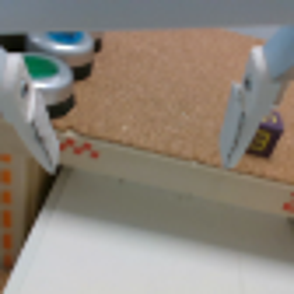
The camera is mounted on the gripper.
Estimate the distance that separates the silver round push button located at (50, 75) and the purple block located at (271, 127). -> About 207 mm, straight-line.
